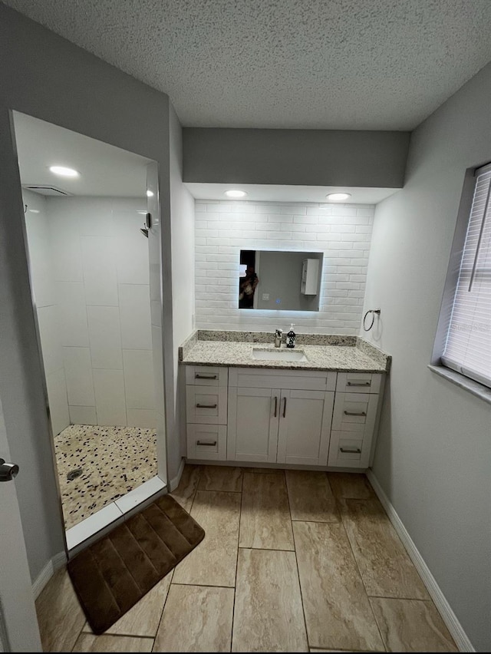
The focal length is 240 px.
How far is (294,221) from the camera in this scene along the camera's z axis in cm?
214

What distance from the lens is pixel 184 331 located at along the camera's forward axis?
1.92 meters

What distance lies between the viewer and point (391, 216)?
5.93ft

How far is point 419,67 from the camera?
1104 millimetres

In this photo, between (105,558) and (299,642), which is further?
(105,558)

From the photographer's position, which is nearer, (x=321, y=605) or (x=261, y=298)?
(x=321, y=605)

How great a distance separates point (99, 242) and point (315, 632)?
112 inches

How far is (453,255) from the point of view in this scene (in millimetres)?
1227

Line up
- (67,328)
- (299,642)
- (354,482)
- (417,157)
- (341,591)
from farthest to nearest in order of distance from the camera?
(67,328), (354,482), (417,157), (341,591), (299,642)

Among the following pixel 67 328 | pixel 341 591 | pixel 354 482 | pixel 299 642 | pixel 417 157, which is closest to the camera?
pixel 299 642

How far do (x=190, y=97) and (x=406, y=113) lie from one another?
1292mm

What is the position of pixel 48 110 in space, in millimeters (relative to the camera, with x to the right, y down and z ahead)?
(-818, -898, 986)

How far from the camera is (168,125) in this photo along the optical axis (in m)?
1.37

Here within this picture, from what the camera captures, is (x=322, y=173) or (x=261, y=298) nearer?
(x=322, y=173)

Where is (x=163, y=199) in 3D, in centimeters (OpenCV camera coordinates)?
(-49, -76, 142)

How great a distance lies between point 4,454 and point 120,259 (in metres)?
1.75

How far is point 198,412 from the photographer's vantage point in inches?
73.7

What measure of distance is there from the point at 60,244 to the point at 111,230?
0.47m

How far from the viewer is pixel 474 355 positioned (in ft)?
3.73

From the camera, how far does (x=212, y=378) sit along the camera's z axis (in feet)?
5.95

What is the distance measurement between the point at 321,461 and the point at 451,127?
2.30 metres

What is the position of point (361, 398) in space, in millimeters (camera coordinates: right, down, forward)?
(890, 549, 1815)

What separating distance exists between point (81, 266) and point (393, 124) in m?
2.61
